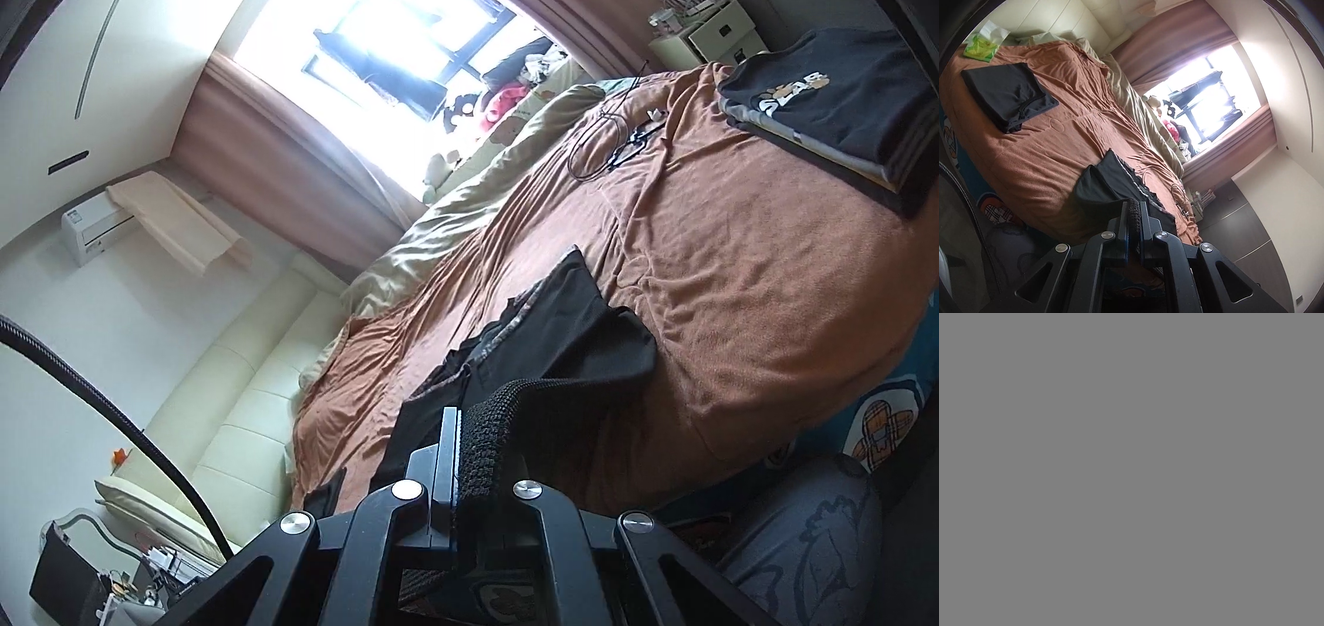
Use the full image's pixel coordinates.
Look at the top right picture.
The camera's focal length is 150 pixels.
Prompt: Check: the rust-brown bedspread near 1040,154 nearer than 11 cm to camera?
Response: No

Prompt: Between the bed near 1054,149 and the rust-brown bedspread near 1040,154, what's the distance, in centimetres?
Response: 5.5

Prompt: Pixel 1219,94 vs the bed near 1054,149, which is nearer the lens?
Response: bed near 1054,149

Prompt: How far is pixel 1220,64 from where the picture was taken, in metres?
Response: 1.601

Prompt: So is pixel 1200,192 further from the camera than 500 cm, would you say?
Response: No

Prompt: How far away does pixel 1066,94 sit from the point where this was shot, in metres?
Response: 0.524

